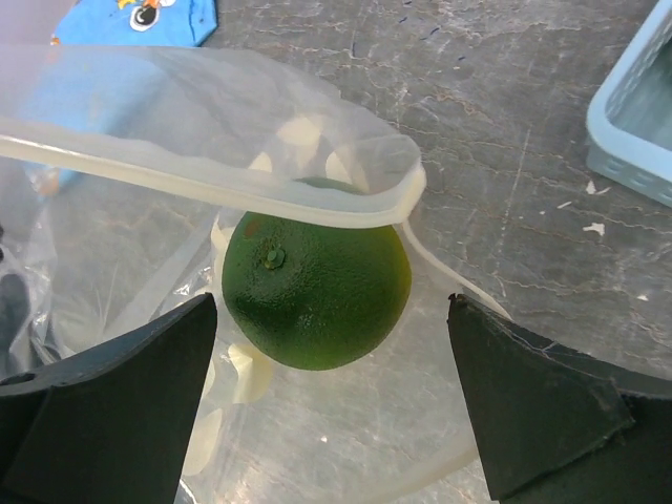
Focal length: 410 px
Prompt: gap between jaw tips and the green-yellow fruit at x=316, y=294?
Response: approx 1.5 cm

